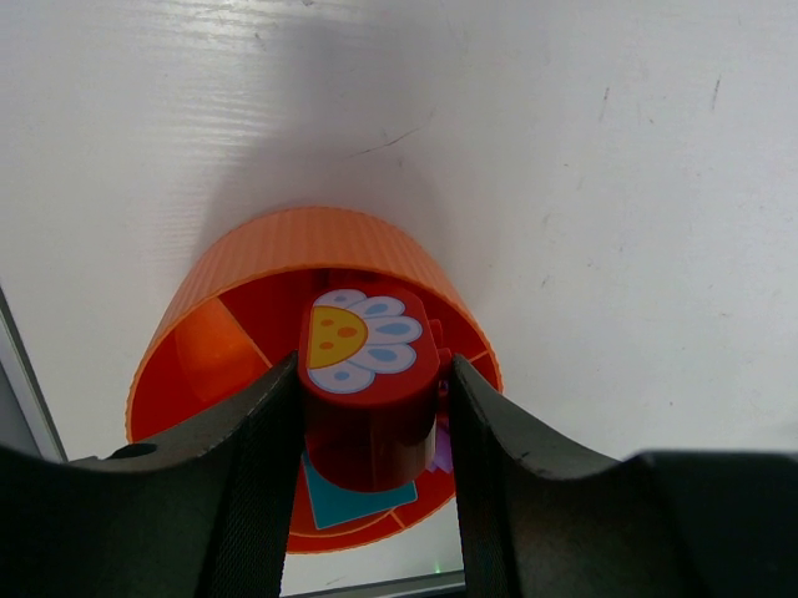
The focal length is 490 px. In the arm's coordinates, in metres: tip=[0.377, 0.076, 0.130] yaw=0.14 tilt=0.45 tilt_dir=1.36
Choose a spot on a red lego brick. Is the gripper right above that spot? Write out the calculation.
Red lego brick: pixel (375, 436)
Spot straight below the gripper: (377, 360)
Offset right in the image ≈ -0.005 m
Offset up in the image ≈ -0.003 m
Image right, in the arm's axes = (cos(yaw), sin(yaw)) = (cos(0.14), sin(0.14)) = (0.990, 0.140)
Image up, in the arm's axes = (-sin(yaw), cos(yaw)) = (-0.140, 0.990)
Move = offset right × image right + offset up × image up = -0.005 × (0.990, 0.140) + (-0.003) × (-0.140, 0.990) = (-0.005, -0.004) m
Target = tip + move = (0.377, 0.076) + (-0.005, -0.004) = (0.372, 0.072) m
Length of the move = √((-0.005)² + (-0.004)²) = 0.006 m
Lined up (within 0.02 m)? 0.006 < 0.02, so yes
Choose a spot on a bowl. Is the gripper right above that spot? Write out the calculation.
Bowl: pixel (288, 249)
Spot straight below the gripper: (377, 360)
Offset right in the image ≈ -0.028 m
Offset up in the image ≈ 0.017 m
Image right, in the arm's axes = (cos(yaw), sin(yaw)) = (cos(0.14), sin(0.14)) = (0.990, 0.140)
Image up, in the arm's axes = (-sin(yaw), cos(yaw)) = (-0.140, 0.990)
Move = offset right × image right + offset up × image up = -0.028 × (0.990, 0.140) + 0.017 × (-0.140, 0.990) = (-0.030, 0.013) m
Target = tip + move = (0.377, 0.076) + (-0.030, 0.013) = (0.347, 0.089) m
Length of the move = √((-0.030)² + 0.013²) = 0.033 m
Lined up (within 0.02 m)? 0.033 ≥ 0.02, so no
